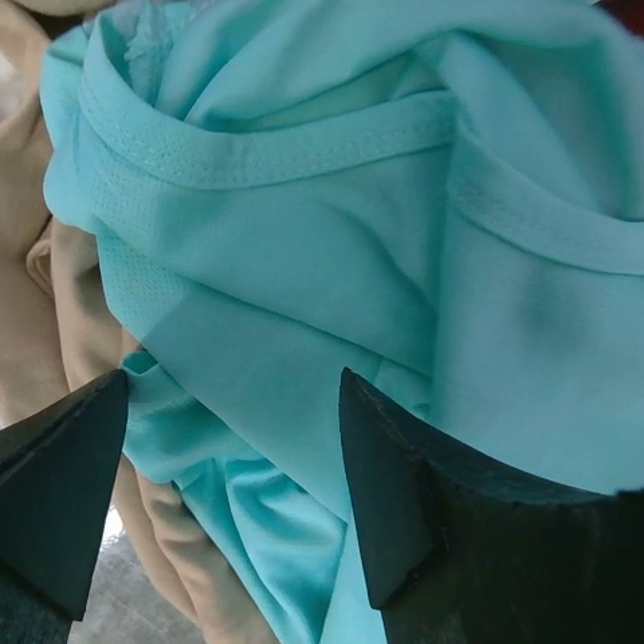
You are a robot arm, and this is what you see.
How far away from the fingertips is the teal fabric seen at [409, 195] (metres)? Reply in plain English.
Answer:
Estimated at 0.071 m.
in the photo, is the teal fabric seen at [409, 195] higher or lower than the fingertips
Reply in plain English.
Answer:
In the photo, the teal fabric seen at [409, 195] appears higher than the fingertips.
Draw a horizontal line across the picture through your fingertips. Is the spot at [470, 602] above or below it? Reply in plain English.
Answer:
The spot at [470, 602] appears below the fingertips in the picture.
